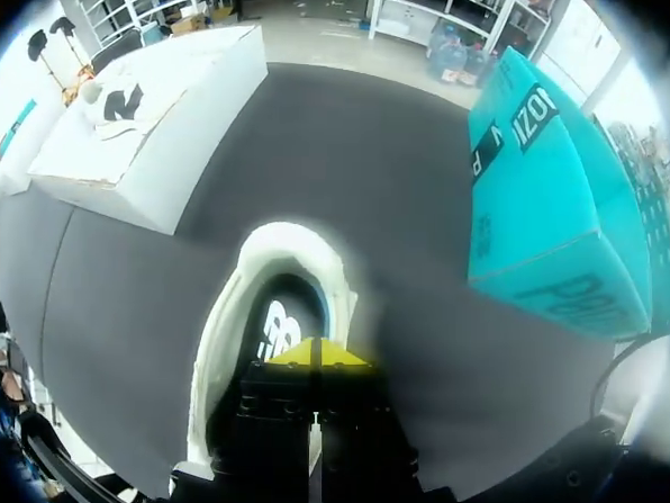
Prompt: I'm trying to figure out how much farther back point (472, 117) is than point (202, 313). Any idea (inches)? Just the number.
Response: 3.5

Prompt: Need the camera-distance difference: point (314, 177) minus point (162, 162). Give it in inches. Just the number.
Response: 3.1

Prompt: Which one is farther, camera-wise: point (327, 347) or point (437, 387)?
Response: point (437, 387)

